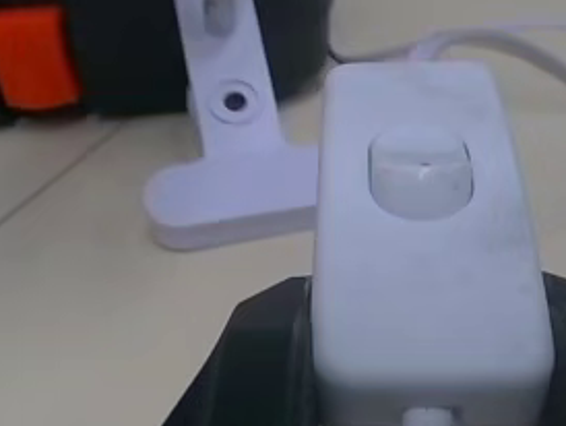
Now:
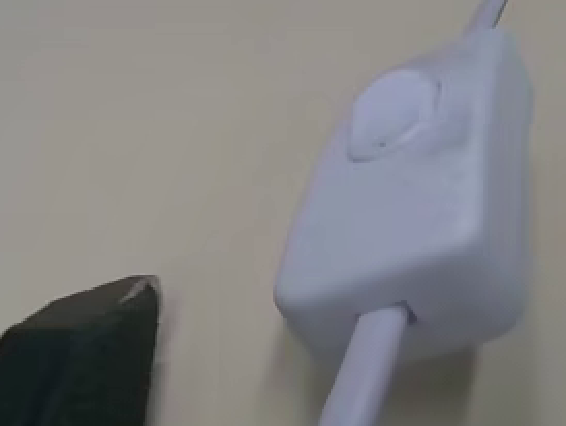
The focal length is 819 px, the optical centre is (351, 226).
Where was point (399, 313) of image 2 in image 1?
moved
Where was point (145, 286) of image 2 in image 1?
on the gripper
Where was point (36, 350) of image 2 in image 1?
on the gripper
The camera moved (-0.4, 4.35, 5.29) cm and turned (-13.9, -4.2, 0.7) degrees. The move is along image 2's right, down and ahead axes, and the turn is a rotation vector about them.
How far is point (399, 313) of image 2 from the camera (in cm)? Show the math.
Match in image 1: it moved, so can't triangulate
Estimated depth: about 8.3 cm
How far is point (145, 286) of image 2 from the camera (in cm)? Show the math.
Match in image 1: it moves with the camera, so can't triangulate
Estimated depth: about 10.3 cm
